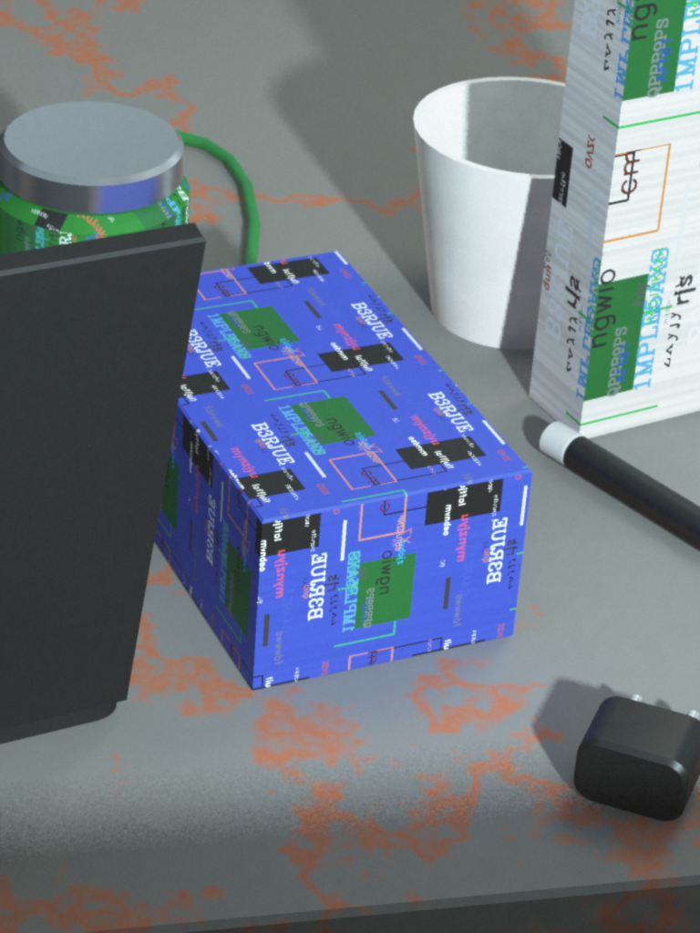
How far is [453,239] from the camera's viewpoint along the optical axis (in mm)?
1085

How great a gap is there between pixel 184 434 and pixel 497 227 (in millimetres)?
197

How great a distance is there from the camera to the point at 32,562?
2.686 feet

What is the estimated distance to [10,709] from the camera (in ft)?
2.838

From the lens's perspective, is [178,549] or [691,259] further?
[691,259]

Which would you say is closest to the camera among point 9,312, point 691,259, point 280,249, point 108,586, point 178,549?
point 9,312

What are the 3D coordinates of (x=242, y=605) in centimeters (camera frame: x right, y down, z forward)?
(-3.5, 4.5, 90.2)

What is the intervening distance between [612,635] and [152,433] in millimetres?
218

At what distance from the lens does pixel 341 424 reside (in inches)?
36.37

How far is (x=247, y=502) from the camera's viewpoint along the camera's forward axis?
0.882 metres

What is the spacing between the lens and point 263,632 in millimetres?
897

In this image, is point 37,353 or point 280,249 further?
point 280,249

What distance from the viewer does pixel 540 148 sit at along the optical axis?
3.722ft

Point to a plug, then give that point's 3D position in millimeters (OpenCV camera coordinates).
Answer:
(639, 758), at (88, 89, 856)

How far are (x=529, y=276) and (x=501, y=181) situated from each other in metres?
0.046

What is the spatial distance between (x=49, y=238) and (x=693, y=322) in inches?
9.54

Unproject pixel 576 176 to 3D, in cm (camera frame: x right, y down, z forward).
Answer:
(8.2, -10.5, 101.2)

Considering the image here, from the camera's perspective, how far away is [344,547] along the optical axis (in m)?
0.892
